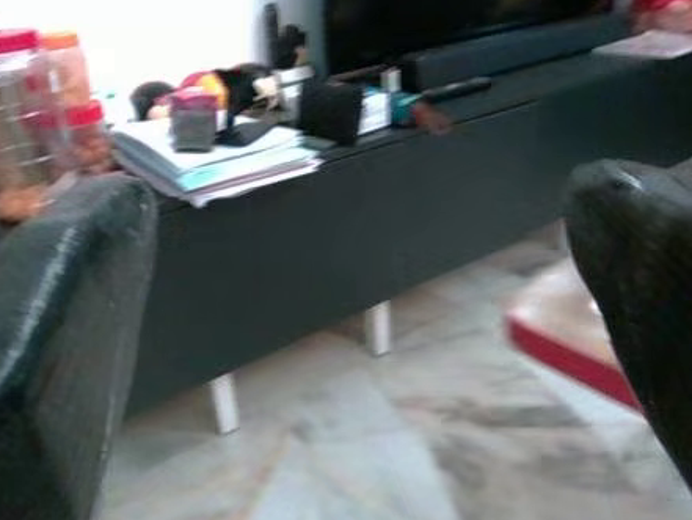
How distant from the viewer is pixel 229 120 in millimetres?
977

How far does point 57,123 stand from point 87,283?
3.024ft

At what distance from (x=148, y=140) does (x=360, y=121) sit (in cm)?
35.3

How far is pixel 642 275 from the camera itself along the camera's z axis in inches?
3.28

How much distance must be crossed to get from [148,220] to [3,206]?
893 millimetres

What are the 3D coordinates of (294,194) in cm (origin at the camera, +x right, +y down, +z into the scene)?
(-8.4, -10.8, 101.9)

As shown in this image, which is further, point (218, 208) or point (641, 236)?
point (218, 208)

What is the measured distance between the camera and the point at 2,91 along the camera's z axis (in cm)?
81.5

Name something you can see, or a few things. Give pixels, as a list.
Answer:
- black console [416,184]

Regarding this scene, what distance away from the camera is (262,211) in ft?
3.265

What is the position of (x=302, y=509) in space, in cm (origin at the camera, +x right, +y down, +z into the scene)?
(-7.8, 42.8, 112.8)

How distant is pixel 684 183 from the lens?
0.275ft

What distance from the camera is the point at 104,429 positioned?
0.073 meters

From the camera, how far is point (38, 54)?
829 mm

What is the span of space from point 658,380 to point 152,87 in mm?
1202

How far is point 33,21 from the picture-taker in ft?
3.455
